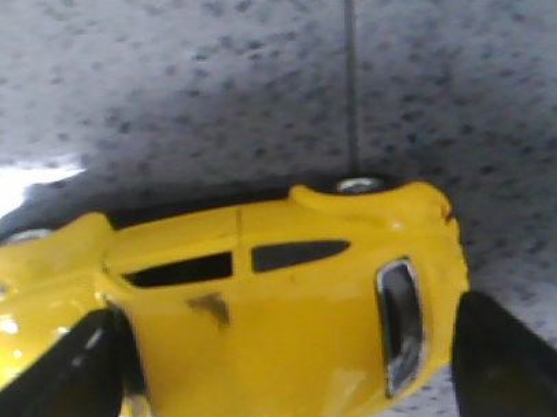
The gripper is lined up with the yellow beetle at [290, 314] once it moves 0.001 m left and 0.008 m up.
